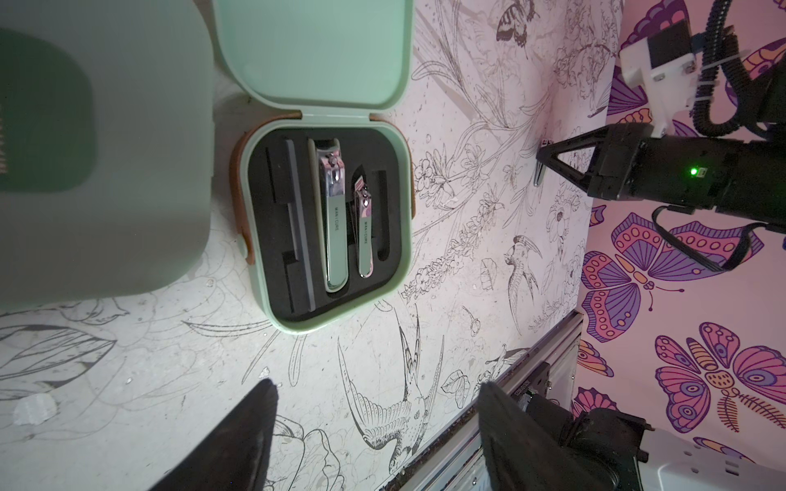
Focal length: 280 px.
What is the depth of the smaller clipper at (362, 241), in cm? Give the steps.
True span ≈ 6.1 cm
Opposite edges: (361, 176), (363, 277)
Span in pixels = √((363 − 361)² + (277 − 176)²) = 101 px
Depth = focal length × true span / span in pixels = 280 × 6.1 / 101 = 16.9 cm
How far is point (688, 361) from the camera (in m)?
0.491
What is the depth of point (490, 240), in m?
0.308
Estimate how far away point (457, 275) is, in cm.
27.7
